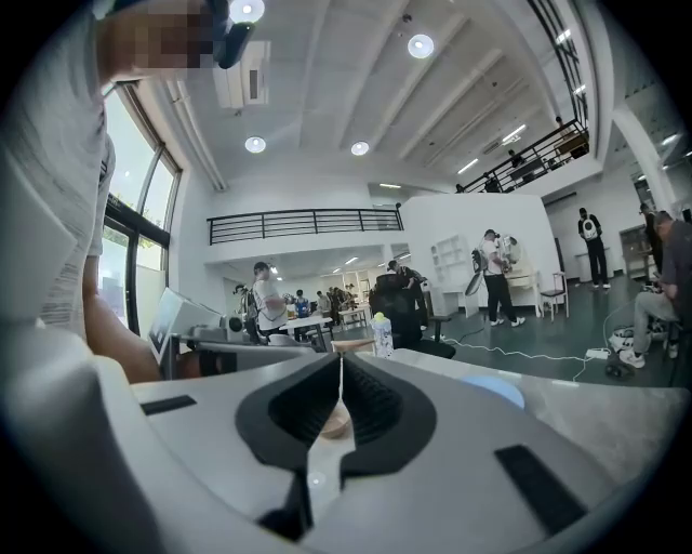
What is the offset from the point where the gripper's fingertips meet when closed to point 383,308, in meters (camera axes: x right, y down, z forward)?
(0.402, 0.314, 1.457)

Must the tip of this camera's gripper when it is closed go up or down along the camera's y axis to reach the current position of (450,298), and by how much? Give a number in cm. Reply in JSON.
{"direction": "down", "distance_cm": 61.4}

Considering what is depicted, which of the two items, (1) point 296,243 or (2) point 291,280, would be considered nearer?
(1) point 296,243

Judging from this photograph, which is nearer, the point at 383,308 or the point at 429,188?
the point at 383,308

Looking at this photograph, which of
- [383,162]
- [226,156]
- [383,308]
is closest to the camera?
[383,308]

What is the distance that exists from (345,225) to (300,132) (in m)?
3.331

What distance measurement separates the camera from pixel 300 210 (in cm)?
462.3

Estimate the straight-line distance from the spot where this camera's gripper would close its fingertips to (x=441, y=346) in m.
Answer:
1.574

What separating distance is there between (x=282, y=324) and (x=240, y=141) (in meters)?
5.390

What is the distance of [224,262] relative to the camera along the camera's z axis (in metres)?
3.913

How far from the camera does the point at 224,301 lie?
4449 mm

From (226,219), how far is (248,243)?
3.714ft

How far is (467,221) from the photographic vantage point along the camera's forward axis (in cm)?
323.6

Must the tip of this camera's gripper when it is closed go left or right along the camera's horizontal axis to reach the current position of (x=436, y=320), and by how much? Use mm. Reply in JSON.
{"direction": "right", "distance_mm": 878}

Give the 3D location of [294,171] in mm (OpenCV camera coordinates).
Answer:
(-1616, -3331, 4790)

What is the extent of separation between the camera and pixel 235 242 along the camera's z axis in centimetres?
385.5

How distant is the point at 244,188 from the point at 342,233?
3.365 meters

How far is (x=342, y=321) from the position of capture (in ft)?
15.279

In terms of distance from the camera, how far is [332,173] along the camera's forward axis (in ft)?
16.999

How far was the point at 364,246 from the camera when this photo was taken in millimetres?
5010

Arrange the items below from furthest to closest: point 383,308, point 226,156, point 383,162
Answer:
point 383,162, point 226,156, point 383,308

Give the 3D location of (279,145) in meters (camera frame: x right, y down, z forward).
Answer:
(-2.073, -4.105, 4.308)

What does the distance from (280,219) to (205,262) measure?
2.389 metres

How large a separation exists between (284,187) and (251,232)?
1.768m

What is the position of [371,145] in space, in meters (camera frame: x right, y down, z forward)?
(1.055, -4.757, 5.186)

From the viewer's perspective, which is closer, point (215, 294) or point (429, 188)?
point (215, 294)

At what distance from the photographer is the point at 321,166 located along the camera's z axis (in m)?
5.092
